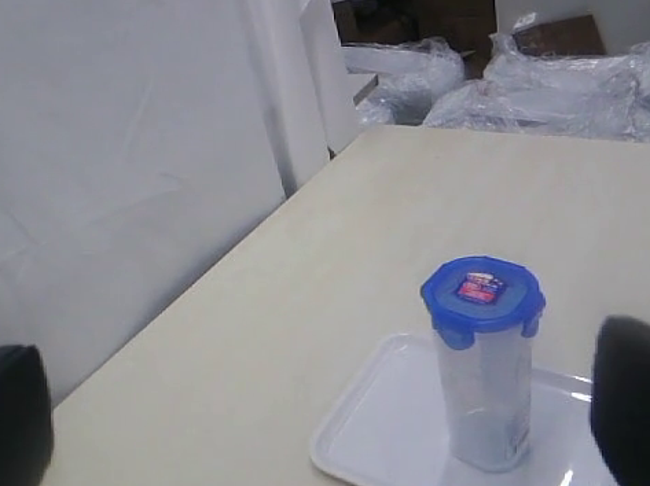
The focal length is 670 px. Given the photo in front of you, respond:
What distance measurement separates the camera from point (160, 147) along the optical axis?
0.858 metres

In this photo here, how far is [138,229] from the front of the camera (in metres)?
0.851

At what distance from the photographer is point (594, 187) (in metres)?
0.957

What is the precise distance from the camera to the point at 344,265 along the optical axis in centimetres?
90.8

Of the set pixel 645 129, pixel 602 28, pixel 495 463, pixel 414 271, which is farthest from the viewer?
pixel 602 28

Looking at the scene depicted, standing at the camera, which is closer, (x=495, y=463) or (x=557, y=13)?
(x=495, y=463)

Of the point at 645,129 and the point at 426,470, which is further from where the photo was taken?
the point at 645,129

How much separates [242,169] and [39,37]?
0.372m

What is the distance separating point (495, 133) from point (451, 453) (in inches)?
26.82

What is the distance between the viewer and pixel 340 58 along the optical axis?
1.155m

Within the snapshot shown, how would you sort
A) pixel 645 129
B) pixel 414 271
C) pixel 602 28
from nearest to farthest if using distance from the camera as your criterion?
pixel 414 271, pixel 645 129, pixel 602 28

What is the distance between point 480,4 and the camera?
2.966 metres

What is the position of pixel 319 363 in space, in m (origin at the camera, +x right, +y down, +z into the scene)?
(-0.006, 0.134, 0.755)

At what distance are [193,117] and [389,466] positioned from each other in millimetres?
518

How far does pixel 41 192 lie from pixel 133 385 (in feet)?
0.802

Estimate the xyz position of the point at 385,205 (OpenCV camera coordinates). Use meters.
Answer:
(0.092, -0.057, 1.026)

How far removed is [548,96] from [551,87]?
0.278 ft

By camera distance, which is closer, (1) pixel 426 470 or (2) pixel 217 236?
(1) pixel 426 470

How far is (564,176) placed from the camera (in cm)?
99.7

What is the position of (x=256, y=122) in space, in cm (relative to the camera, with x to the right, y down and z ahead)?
(-10.3, -18.1, 101.0)

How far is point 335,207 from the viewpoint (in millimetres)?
1047

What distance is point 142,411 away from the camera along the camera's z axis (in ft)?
2.470

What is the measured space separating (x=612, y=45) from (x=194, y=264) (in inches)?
94.75
